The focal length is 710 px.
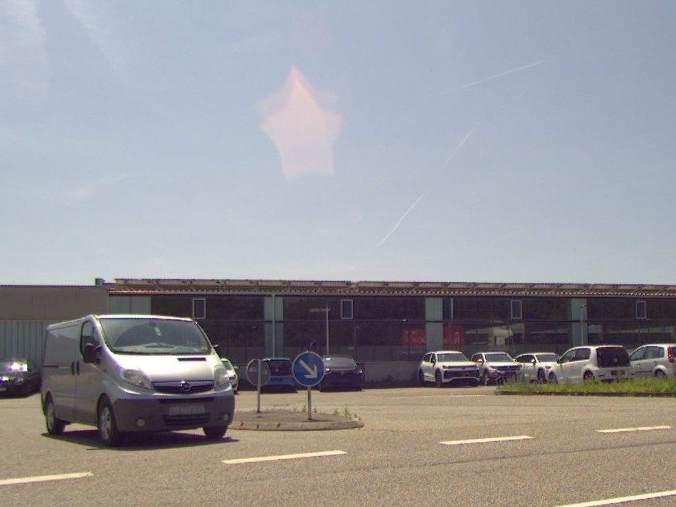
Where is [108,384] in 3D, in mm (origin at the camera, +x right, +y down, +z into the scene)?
(-3292, 1828, 10221)

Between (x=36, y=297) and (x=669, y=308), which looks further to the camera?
(x=669, y=308)

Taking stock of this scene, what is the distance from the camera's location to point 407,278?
122 ft

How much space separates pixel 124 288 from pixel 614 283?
2689cm

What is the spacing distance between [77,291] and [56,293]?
90cm

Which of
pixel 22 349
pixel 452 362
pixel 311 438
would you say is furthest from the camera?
pixel 22 349

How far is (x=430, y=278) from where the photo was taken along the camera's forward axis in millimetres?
37639

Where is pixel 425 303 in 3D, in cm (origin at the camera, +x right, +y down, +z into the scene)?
(461, 254, 3668)

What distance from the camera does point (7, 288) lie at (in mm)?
33430

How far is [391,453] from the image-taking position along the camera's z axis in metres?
8.39

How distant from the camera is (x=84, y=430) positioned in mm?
12760

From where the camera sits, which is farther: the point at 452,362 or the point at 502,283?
the point at 502,283

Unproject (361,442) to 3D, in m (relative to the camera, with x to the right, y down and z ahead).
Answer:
(0.32, 2.45, 9.35)

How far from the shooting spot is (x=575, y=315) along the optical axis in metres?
37.9

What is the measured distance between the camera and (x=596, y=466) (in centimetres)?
747

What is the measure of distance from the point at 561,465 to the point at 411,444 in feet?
7.40

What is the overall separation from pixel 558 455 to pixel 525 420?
3565mm

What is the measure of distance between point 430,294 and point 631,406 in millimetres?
21531

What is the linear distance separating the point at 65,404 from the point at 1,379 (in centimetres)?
1860

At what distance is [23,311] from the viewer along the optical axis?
110 feet

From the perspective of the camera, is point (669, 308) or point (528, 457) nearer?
point (528, 457)

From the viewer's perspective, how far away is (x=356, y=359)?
35559 millimetres

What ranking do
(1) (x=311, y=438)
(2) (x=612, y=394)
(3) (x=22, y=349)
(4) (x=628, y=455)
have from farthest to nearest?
(3) (x=22, y=349), (2) (x=612, y=394), (1) (x=311, y=438), (4) (x=628, y=455)
